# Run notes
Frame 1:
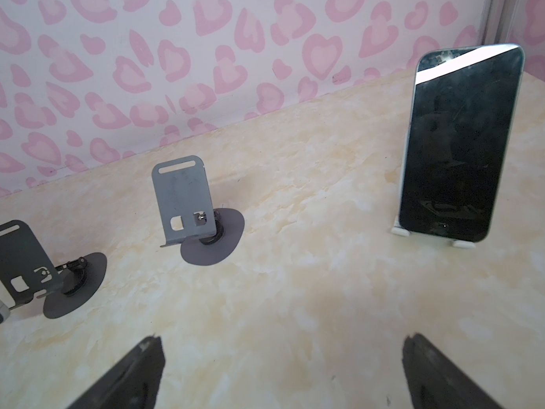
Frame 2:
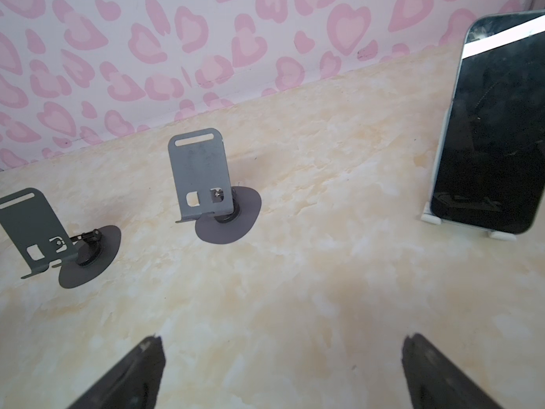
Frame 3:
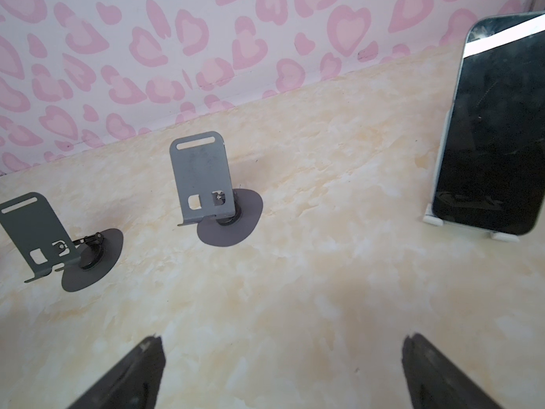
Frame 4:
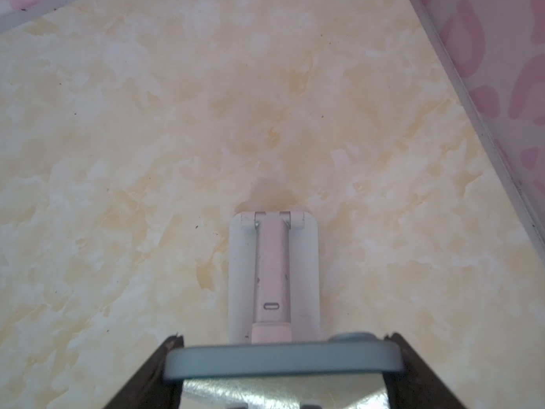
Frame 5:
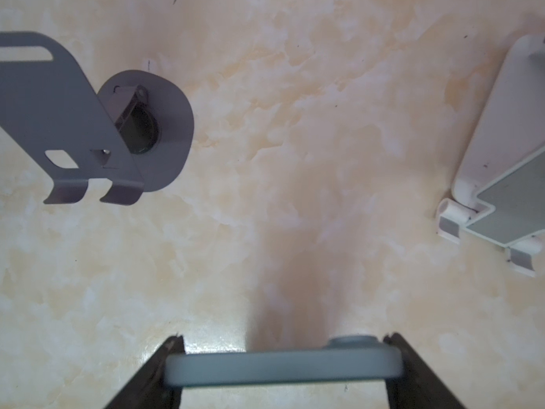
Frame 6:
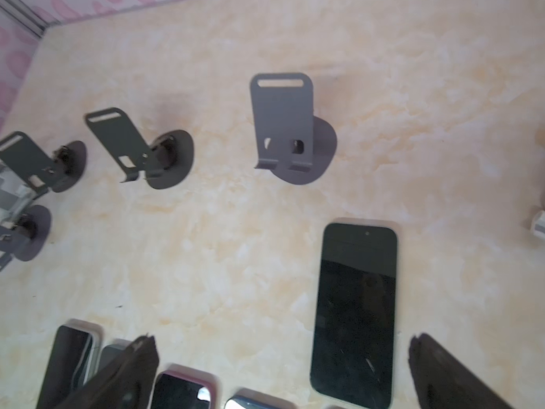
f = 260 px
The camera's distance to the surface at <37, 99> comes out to 53.6 cm.
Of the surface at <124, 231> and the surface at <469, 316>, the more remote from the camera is the surface at <124, 231>.
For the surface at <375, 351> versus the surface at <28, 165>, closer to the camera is the surface at <375, 351>.
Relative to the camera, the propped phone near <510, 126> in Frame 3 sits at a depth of 18.8 cm.
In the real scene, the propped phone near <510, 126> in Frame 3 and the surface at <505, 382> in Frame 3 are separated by 16.3 cm, point to point.
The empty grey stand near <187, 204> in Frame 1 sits 28.4 cm from the camera.
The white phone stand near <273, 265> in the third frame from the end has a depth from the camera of 16.3 cm.
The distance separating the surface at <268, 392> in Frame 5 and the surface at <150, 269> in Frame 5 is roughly 12.8 cm.
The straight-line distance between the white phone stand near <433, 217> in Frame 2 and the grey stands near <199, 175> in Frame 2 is 22.4 cm.
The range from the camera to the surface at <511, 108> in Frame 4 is 23.3 cm.
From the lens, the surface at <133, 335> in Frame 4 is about 20.3 cm away.
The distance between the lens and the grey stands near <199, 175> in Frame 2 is 27.0 cm.
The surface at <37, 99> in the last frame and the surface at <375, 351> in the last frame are 71.0 cm apart.
